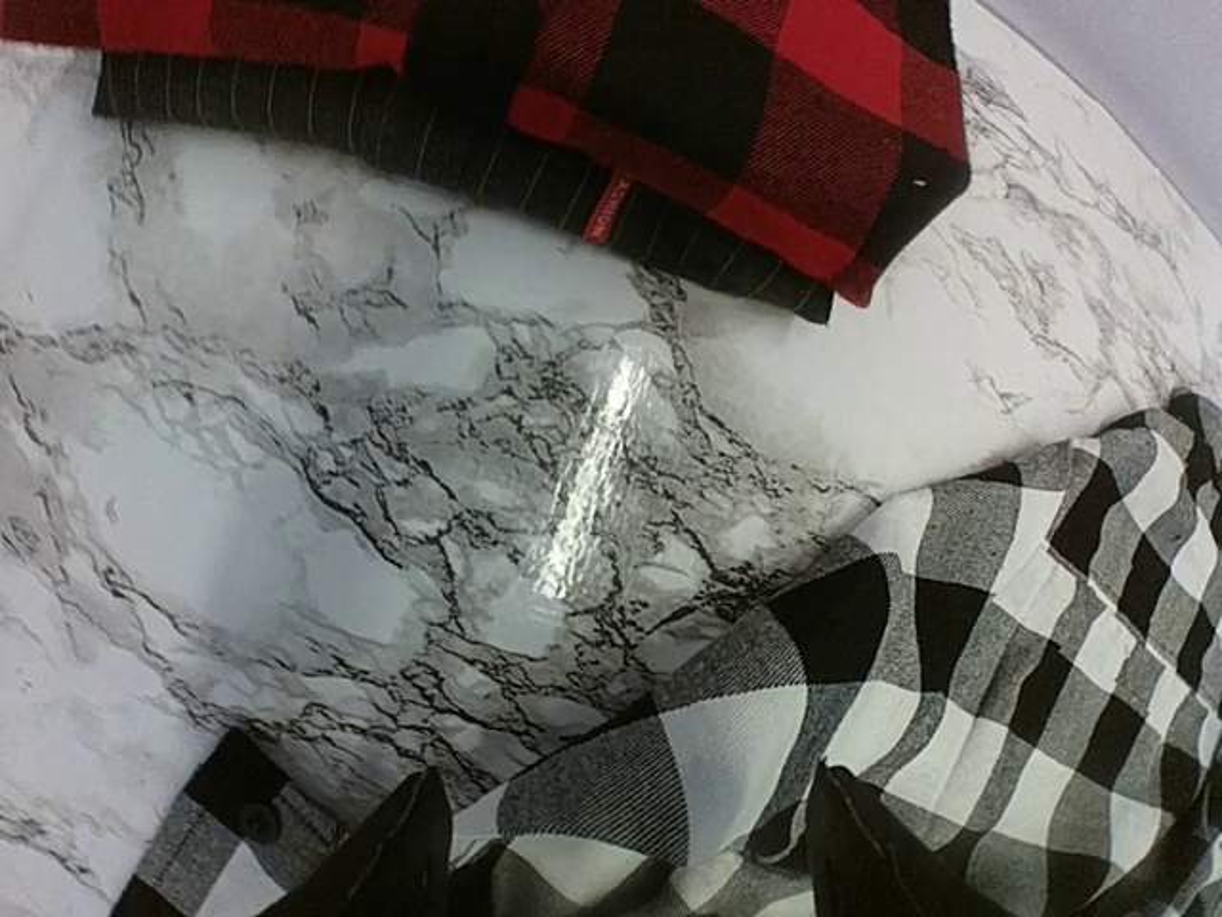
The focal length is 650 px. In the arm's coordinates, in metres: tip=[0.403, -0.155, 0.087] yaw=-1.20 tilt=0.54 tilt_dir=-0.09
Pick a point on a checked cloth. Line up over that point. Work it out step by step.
Checked cloth: at (799, 123)
Spot straight below the gripper: (585, 733)
Error right in the picture ≈ 0.048 m
Error up in the picture ≈ 0.133 m
Picture right, in the arm's axes = (cos(yaw), sin(yaw)) = (cos(-1.20), sin(-1.20)) = (0.362, -0.932)
Picture up, in the arm's axes = (-sin(yaw), cos(yaw)) = (0.932, 0.362)
Move = error right × picture right + error up × picture up = 0.048 × (0.362, -0.932) + 0.133 × (0.932, 0.362) = (0.141, 0.003) m
Target = tip + move = (0.403, -0.155) + (0.141, 0.003) = (0.544, -0.152) m
Distance to move = √(0.141² + 0.003²) = 0.141 m
Lined up before moving (within 0.02 m)? 0.141 ≥ 0.02, so no
